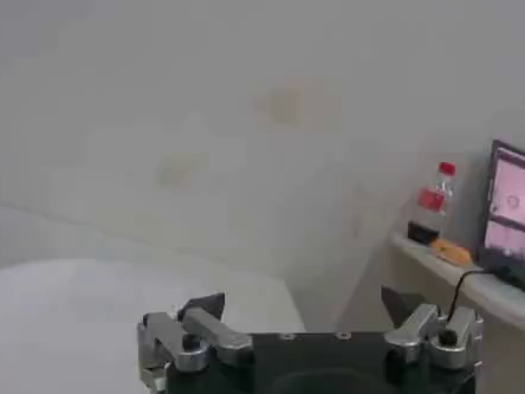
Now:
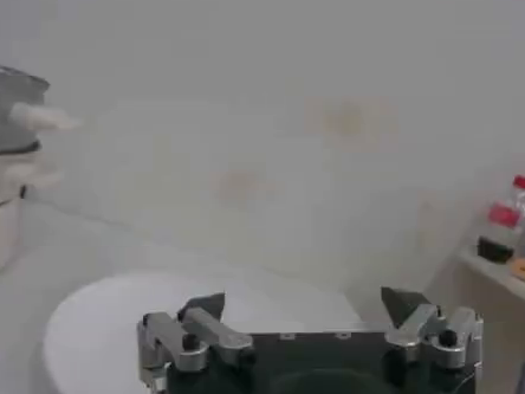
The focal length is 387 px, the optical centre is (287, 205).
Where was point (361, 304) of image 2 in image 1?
[296, 290]
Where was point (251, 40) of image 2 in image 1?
[178, 26]
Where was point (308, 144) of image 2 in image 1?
[239, 132]
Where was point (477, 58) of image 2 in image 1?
[403, 48]
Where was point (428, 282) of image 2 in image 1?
[363, 265]
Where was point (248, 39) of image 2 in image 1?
[176, 24]
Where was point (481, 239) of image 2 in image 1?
[411, 223]
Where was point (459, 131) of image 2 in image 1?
[388, 119]
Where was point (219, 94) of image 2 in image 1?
[147, 79]
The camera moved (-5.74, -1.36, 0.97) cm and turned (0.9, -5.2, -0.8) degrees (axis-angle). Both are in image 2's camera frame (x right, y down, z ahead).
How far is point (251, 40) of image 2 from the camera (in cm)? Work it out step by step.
In image 1: (178, 26)
Lens distortion: small
Without the rotation = (178, 26) rotated by (-0.9, 5.2, 0.8) degrees = (218, 36)
Disparity in x = 218 - 251 = -33 px
Pixels from centre = 218 - 287 = -69 px
Depth = (focal length * move right - pixels from centre * move ahead) / disparity = (387 * (-5.74) - (-69) * 0.97) / (-33) = (-2221.38 - (-66.93)) / (-33) = -2154.45 / (-33) = 65.3 cm
